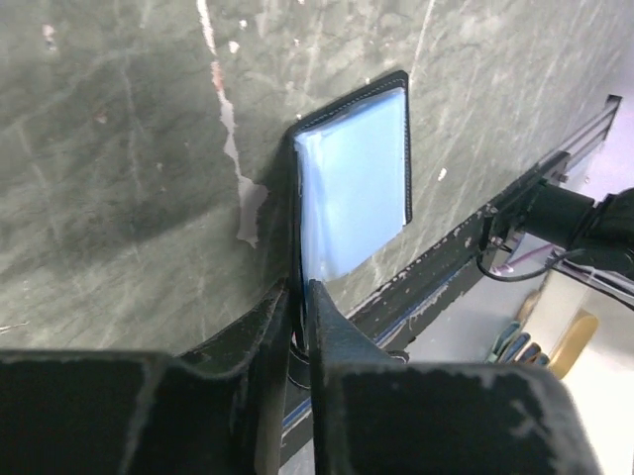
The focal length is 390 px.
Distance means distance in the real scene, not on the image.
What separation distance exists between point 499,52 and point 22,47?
0.951 ft

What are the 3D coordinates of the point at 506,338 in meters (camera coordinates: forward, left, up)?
(0.744, -0.368, -0.191)

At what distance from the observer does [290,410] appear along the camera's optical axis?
292mm

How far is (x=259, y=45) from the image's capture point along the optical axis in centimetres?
15.0

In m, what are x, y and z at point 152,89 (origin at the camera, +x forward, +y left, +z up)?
(0.131, 0.056, 0.051)

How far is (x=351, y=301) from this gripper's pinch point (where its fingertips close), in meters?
0.14

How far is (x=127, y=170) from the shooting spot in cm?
13.7

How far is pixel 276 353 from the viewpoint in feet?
0.37

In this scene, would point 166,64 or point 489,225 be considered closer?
point 166,64

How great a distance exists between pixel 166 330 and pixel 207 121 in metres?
0.10

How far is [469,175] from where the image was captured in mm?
335

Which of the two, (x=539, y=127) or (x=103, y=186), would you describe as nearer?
(x=103, y=186)

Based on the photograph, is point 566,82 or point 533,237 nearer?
point 566,82

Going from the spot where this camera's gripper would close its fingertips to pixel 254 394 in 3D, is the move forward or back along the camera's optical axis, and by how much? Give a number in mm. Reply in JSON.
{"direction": "back", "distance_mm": 71}

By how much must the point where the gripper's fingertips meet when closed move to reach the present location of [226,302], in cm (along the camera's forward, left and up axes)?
(5.0, 4.7, -1.3)

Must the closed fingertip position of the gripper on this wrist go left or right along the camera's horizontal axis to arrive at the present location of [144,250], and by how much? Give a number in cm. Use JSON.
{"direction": "left", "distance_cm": 7.0}

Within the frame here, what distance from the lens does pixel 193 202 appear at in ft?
0.53

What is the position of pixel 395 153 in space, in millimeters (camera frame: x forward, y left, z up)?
(220, -45, 49)

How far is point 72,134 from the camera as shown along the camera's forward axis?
0.395 ft

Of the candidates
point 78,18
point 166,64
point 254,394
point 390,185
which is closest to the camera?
point 254,394

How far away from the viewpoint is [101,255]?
0.14 metres

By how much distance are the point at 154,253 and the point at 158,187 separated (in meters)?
0.03

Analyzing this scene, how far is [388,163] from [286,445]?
23.5 centimetres

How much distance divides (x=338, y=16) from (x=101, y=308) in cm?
15.8

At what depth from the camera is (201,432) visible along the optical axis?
0.178 ft

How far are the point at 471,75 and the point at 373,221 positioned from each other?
0.426 feet

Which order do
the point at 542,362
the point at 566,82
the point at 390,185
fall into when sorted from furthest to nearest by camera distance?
the point at 542,362, the point at 566,82, the point at 390,185
